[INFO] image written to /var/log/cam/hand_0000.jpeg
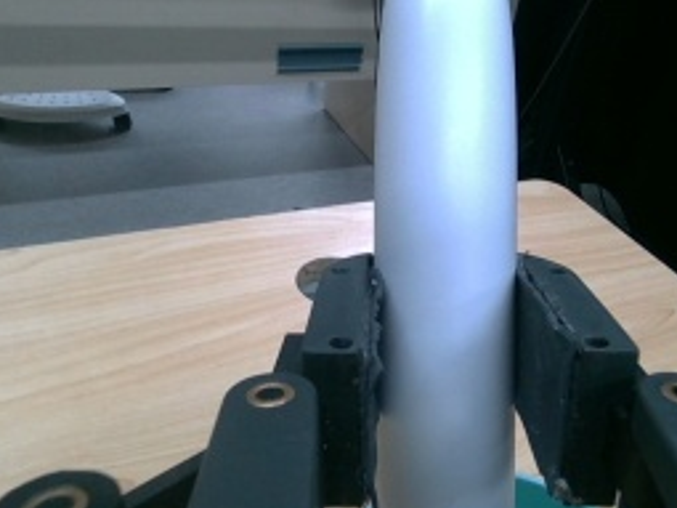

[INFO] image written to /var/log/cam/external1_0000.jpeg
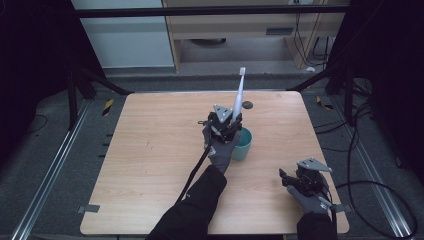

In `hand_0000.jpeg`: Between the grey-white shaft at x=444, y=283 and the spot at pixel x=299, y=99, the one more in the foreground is the grey-white shaft at x=444, y=283.
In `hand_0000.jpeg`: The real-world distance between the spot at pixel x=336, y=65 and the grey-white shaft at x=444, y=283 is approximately 1.43 meters.
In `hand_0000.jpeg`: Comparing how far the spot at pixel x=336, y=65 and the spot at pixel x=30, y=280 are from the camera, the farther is the spot at pixel x=336, y=65.
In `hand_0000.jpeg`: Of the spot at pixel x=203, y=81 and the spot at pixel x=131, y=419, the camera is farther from the spot at pixel x=203, y=81.
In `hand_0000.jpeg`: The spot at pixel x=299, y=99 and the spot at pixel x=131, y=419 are 2.02 meters apart.
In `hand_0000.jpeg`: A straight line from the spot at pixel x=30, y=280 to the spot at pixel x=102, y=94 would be 1.60 meters long.
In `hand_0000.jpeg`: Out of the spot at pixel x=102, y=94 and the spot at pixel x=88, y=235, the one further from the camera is the spot at pixel x=102, y=94.
